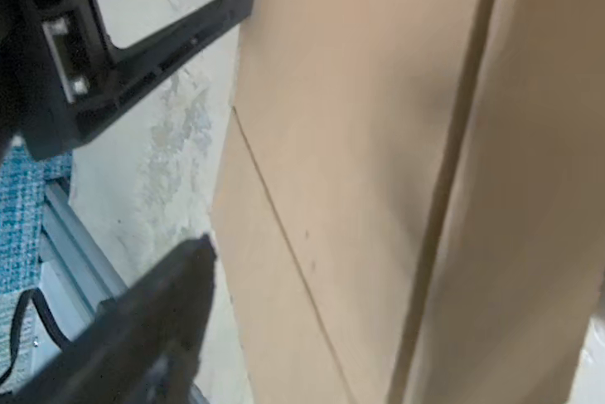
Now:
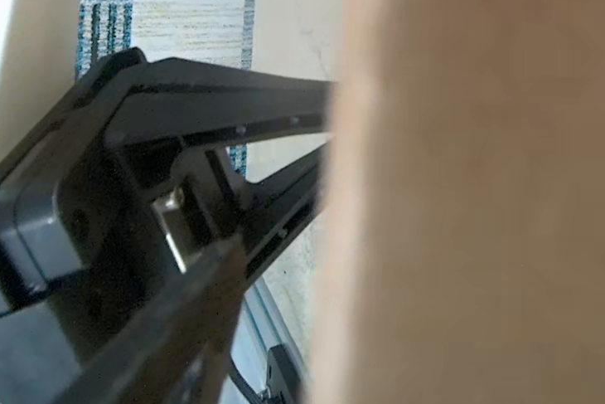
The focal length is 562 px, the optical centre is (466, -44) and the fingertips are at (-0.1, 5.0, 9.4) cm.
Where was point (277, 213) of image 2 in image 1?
[148, 60]
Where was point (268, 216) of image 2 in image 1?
[139, 65]
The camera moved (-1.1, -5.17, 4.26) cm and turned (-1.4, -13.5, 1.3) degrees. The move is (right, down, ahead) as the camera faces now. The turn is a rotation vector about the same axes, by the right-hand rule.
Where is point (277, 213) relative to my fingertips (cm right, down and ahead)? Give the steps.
Same point in image 1: (148, 60)
Lens distortion: small
Corrected for the turn = (148, 60) rotated by (1.4, 13.5, -1.3) degrees = (308, 42)
Parallax in y = 42 - 213 = -171 px
Pixels from centre = 42 - (-44) = 86 px
Depth = (focal length × move down - pixels from centre × move ahead) / parallax = (562 × (-5.17) - 86 × 4.26) / (-171) = (-2905.54 - 366.36) / (-171) = -3271.9 / (-171) = 19.1 cm
Right of the camera ≈ -6.5 cm
Down from the camera ≈ 8.2 cm
Offset = (right, down, depth) - fingertips = (-6.5, 8.2, 19.1) - (-0.1, 5.0, 9.4) = (-6.4, 3.2, 9.7) cm
If I closed now, would that point be between the fingertips? no
